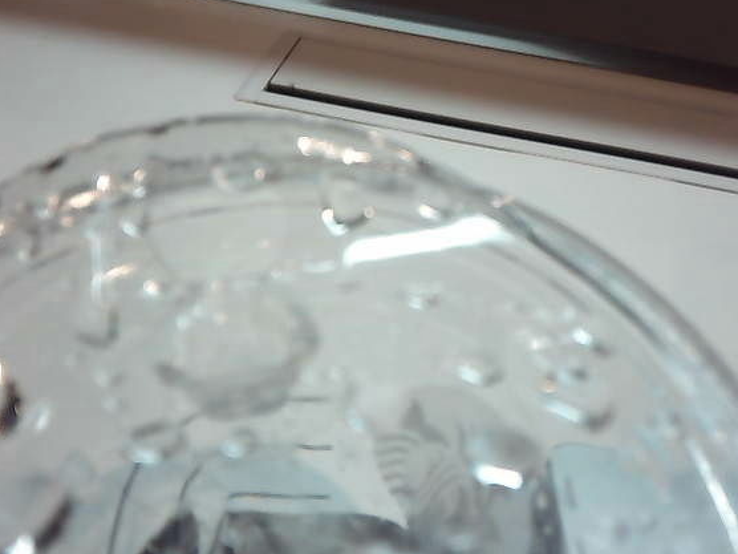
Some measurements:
Quick one: depth of point 457,1?
[1] 8.9 in
[2] 17.7 in
[3] 12.5 in
=> [2] 17.7 in
Quick one: depth of point 315,56?
[1] 17.2 in
[2] 1.8 in
[3] 8.1 in
[4] 3.8 in
=> [1] 17.2 in
Quick one: depth of point 296,181?
[1] 6.9 in
[2] 12.2 in
[3] 21.4 in
=> [2] 12.2 in
Quick one: depth of point 402,49?
[1] 40.1 in
[2] 18.4 in
=> [2] 18.4 in
Quick one: depth of point 603,153?
[1] 14.8 in
[2] 8.2 in
[3] 4.6 in
=> [1] 14.8 in
Quick one: depth of point 546,173?
[1] 23.6 in
[2] 13.7 in
=> [2] 13.7 in
I want to know how far point 282,199 is from the camera.
[1] 23.8 in
[2] 11.7 in
=> [2] 11.7 in
Could you work out the distance between point 315,56 and point 603,153?
[1] 4.5 in
[2] 8.3 in
=> [2] 8.3 in
